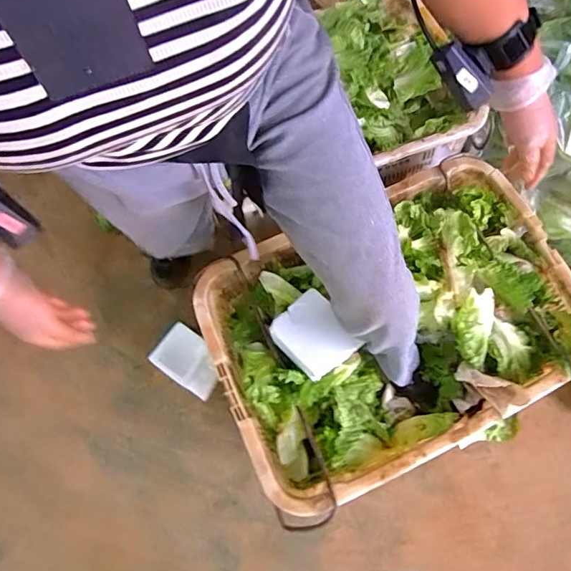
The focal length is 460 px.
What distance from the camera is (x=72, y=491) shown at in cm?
116.5

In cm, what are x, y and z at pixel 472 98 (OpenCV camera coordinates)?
(18.9, -18.9, 43.4)

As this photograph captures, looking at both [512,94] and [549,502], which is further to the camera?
[549,502]

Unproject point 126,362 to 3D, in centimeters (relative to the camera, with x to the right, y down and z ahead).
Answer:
(-39.4, 18.7, 124.0)

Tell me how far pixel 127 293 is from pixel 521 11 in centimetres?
116.6

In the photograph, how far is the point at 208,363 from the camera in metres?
1.199

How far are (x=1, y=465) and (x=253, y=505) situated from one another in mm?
620

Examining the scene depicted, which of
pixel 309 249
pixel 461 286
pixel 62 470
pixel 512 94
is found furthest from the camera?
pixel 62 470

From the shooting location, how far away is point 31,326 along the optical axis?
56.7 centimetres

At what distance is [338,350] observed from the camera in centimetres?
80.5

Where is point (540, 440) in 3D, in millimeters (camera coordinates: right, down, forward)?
(596, 357, 1048)

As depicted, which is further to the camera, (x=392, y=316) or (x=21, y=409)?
(x=21, y=409)

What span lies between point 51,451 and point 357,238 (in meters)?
1.041

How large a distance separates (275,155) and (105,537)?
1.008m

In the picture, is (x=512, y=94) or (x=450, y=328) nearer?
(x=512, y=94)

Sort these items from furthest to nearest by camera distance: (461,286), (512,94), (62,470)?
(62,470) → (461,286) → (512,94)

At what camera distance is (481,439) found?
1065 mm

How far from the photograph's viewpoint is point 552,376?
2.549 feet

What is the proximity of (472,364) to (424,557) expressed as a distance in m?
0.499

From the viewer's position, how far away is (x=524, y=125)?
0.462m

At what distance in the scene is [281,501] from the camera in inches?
30.24

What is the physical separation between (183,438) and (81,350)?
354 mm

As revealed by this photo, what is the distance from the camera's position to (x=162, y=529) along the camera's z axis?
3.649 ft
